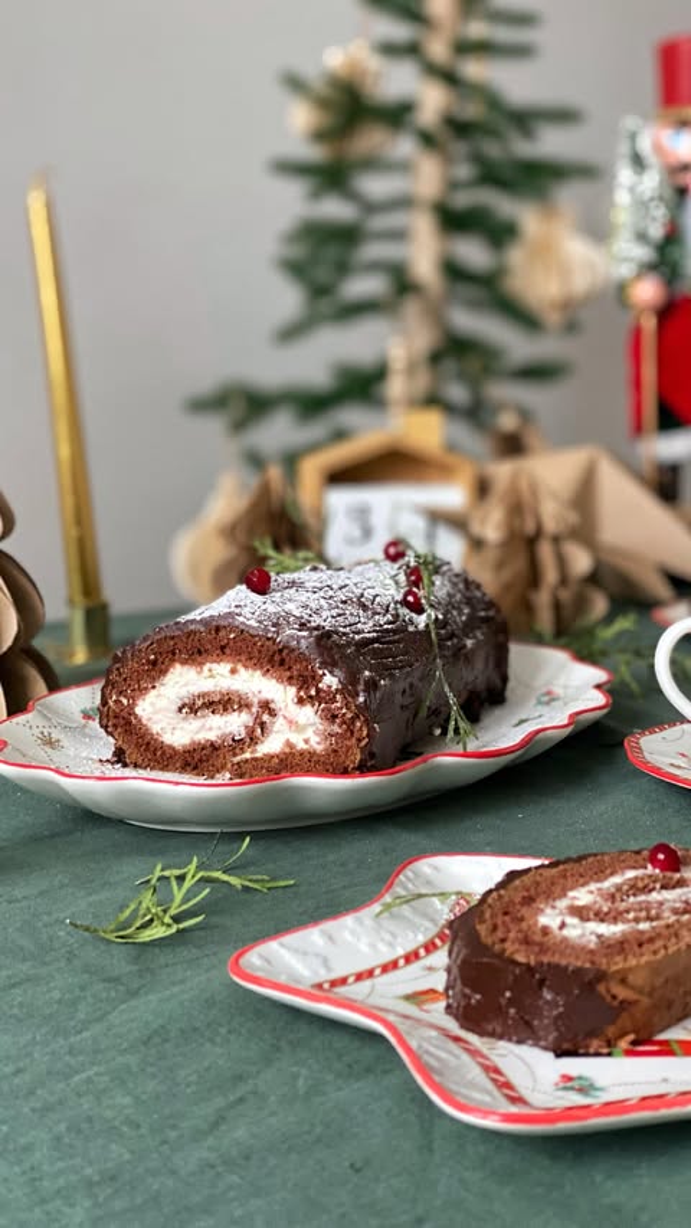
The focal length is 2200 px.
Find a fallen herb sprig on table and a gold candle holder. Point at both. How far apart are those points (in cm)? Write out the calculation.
Fallen herb sprig on table: at (177, 903), depth ~ 67.6 cm
Gold candle holder: at (69, 449), depth ~ 102.1 cm
Difference across the image ~ 18.2 cm
Depth difference = 102.1 - 67.6 = 34.5 cm
Total distance = sqrt(difference across the image**2 + depth difference**2) = sqrt(18.2**2 + 34.5**2) = 39.0 cm
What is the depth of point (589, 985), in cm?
58.4
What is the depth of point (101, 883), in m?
0.710
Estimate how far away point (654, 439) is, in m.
1.227
